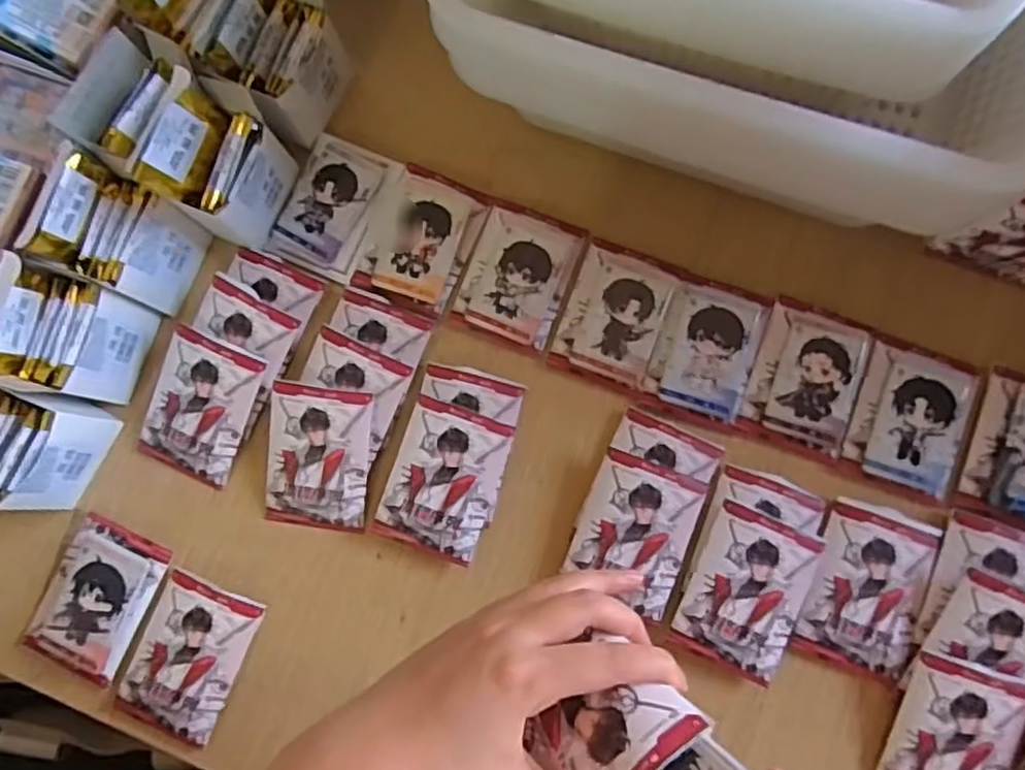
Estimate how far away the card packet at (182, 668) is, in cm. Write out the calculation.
Edges: (219, 587), (156, 727)
Real size ≈ 10.8 cm
Apparent size = √((219 - 156)² + (727 - 587)²) = 154 px
Focal length ≈ 710 px
Depth = focal length · real size / apparent size = 710 · 10.8 / 154 = 49.8 cm
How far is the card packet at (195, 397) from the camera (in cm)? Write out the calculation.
Edges: (223, 343), (179, 469)
Real size ≈ 9.6 cm
Apparent size = √((223 - 179)² + (469 - 343)²) = 133 px
Depth = focal length · real size / apparent size = 710 · 9.6 / 133 = 51.2 cm
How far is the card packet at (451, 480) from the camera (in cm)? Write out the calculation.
Edges: (469, 411), (420, 546)
Real size ≈ 10.0 cm
Apparent size = √((469 - 420)² + (546 - 411)²) = 144 px
Depth = focal length · real size / apparent size = 710 · 10.0 / 144 = 49.3 cm
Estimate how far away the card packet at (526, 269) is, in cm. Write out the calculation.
Edges: (540, 218), (495, 333)
Real size ≈ 9.0 cm
Apparent size = √((540 - 495)² + (333 - 218)²) = 123 px
Depth = focal length · real size / apparent size = 710 · 9.0 / 123 = 52.0 cm
